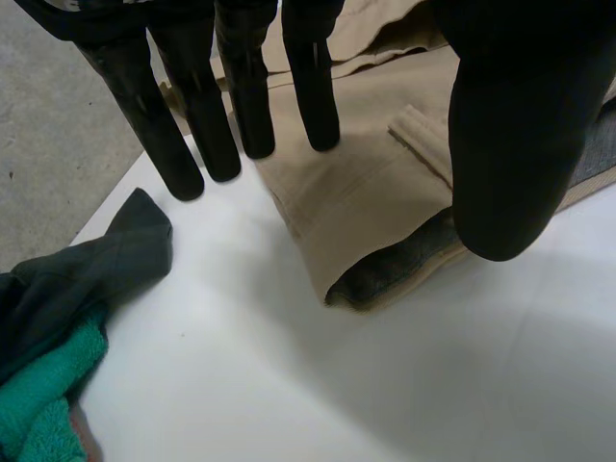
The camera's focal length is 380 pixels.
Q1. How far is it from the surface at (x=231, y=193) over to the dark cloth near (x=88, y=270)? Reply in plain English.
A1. The estimated distance from the dark cloth near (x=88, y=270) to the surface at (x=231, y=193) is 11.1 centimetres.

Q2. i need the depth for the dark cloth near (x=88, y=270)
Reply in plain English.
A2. Along the camera's viewing axis, the dark cloth near (x=88, y=270) is 25.8 centimetres out.

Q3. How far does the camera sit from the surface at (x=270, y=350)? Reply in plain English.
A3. The surface at (x=270, y=350) lies at roughly 16.2 centimetres from the camera.

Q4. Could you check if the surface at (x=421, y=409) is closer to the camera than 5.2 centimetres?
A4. Nope.

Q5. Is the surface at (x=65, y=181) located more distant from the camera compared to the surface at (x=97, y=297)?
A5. Yep.

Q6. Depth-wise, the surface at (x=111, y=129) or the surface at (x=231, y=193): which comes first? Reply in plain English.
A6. Of the surface at (x=111, y=129) and the surface at (x=231, y=193), nearest the camera position is the surface at (x=231, y=193).

